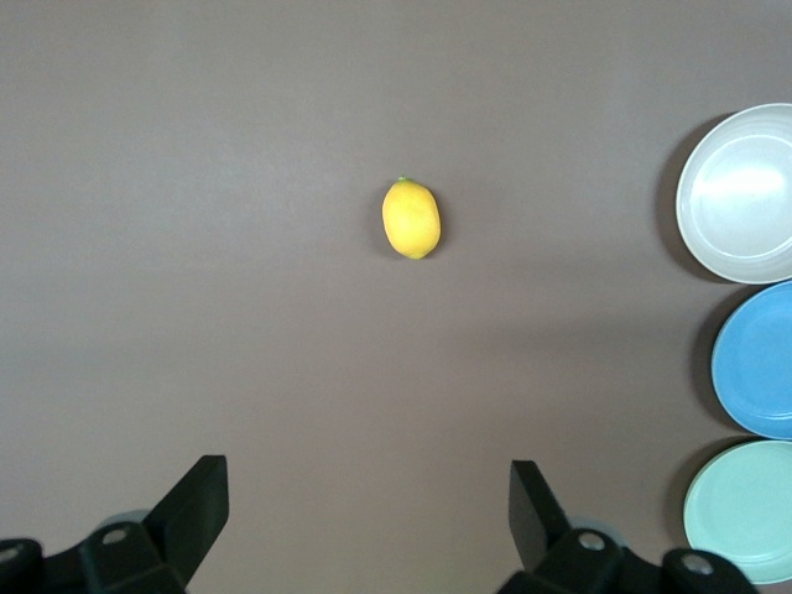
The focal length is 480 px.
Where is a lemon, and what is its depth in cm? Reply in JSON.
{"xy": [411, 217], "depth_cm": 51.9}
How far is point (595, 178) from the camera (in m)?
0.56
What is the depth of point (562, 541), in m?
0.11
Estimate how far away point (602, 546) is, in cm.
10.2
